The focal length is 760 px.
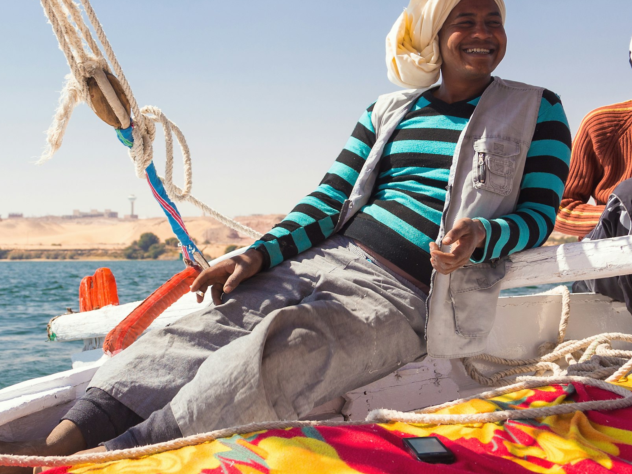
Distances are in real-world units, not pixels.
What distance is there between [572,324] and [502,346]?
14.0 inches

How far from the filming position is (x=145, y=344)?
174cm

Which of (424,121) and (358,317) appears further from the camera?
(424,121)

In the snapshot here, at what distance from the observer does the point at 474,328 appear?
6.17 feet

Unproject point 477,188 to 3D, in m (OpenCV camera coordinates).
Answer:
(0.40, -0.12, 1.89)

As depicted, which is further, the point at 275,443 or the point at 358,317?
the point at 358,317

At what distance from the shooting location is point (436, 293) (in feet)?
6.08

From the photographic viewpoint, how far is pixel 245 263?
1.89 metres

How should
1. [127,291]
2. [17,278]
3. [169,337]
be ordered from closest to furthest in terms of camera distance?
[169,337], [127,291], [17,278]

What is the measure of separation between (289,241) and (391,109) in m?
0.51

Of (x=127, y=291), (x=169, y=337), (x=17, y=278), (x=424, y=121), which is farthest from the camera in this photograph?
(x=17, y=278)

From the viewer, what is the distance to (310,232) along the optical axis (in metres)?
2.06

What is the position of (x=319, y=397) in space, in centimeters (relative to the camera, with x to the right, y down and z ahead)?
(1, 34, 167)

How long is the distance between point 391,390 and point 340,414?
0.62ft

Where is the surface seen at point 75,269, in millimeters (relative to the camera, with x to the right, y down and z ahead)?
(-14549, 1920, 45448)

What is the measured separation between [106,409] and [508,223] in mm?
1011

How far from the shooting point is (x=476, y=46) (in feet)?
6.69

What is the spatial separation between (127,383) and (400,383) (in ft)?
2.50

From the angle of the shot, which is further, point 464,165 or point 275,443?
point 464,165

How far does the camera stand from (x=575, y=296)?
106 inches

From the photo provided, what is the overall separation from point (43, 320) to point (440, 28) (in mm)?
13584

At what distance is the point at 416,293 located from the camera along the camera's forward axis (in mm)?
1883

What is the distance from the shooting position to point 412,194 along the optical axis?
1999mm
